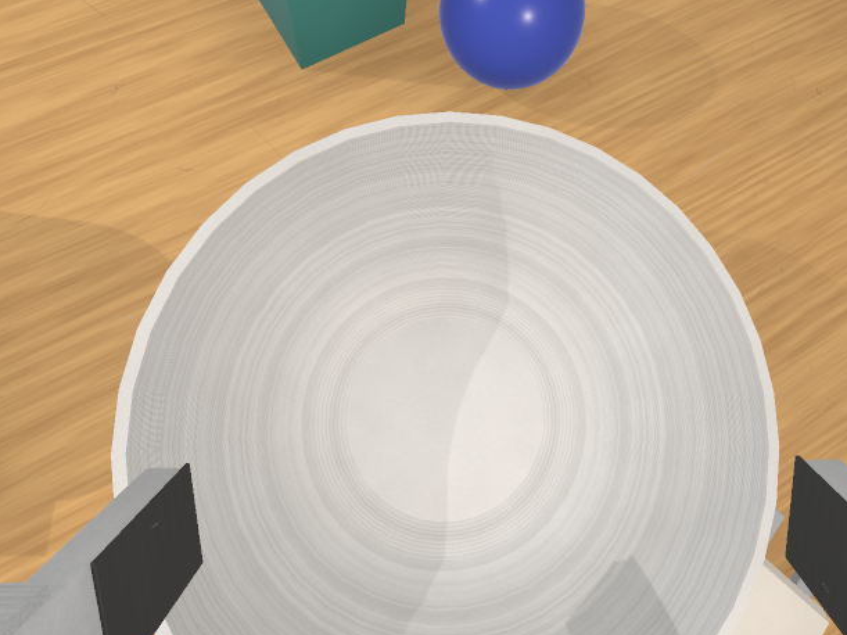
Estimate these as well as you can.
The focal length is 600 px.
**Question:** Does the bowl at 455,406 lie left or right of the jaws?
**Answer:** The answer is left.

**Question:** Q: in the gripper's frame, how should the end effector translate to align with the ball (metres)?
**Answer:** About 0.007 metres right and 0.104 metres up.

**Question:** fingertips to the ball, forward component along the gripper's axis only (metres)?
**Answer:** 0.107 metres along the approach axis.

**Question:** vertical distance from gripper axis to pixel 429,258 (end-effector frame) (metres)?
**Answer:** It's 0.026 metres up.

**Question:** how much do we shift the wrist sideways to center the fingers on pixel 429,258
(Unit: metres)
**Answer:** 0.020 metres left to line up with pixel 429,258.

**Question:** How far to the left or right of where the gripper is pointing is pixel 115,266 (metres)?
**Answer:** Looks like 0.122 metres left.

